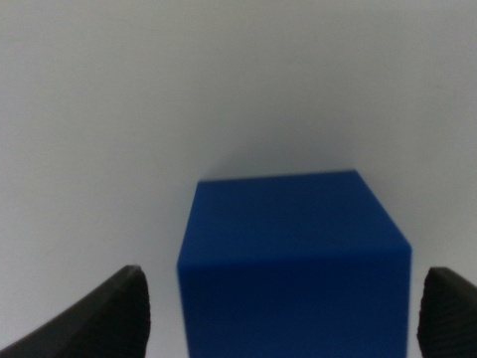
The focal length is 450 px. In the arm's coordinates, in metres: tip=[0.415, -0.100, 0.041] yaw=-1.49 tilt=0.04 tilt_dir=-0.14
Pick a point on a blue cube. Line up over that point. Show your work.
Blue cube: at (294, 259)
Spot straight below the gripper: (287, 297)
Gap right in the picture ≈ 0.001 m
Gap up in the picture ≈ 0.014 m
Picture right, in the arm's axes = (cos(yaw), sin(yaw)) = (cos(-1.49), sin(-1.49)) = (0.081, -0.997)
Picture up, in the arm's axes = (-sin(yaw), cos(yaw)) = (0.997, 0.081)
Move = gap right × picture right + gap up × picture up = 0.001 × (0.081, -0.997) + 0.014 × (0.997, 0.081) = (0.014, 0.000) m
Target = tip + move = (0.415, -0.100) + (0.014, 0.000) = (0.429, -0.100) m
Distance to move = √(0.014² + 0.000²) = 0.014 m
Already lined up (within 0.02 m)? 0.014 < 0.02, so yes
